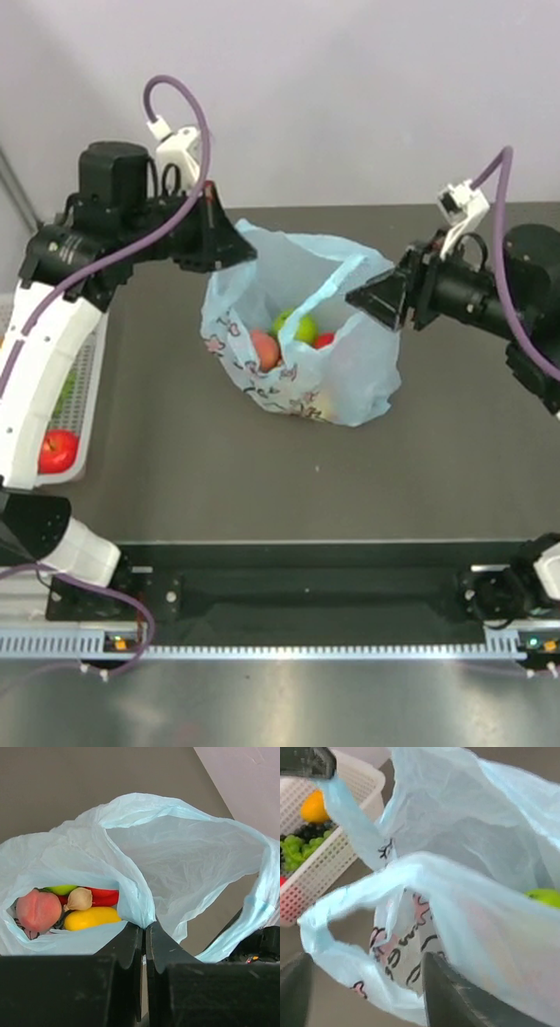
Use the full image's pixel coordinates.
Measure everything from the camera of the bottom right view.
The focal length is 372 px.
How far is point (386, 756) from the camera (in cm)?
88.2
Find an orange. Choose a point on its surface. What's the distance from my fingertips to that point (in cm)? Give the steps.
Where the fingertips would meet: pixel (367, 960), depth: about 14.9 cm
Orange: pixel (314, 806), depth: about 75.3 cm
Forward = object depth - fingertip depth = 75.3 - 14.9 = 60.4 cm
Right of the fingertips: about -12.2 cm
Down from the fingertips: about -23.1 cm
Total distance = sqrt(forward^2 + right^2 + down^2) = sqrt(60.4^2 + (-12.2)^2 + (-23.1)^2) = 65.8 cm
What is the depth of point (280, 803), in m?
0.776
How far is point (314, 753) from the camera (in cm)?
22.3
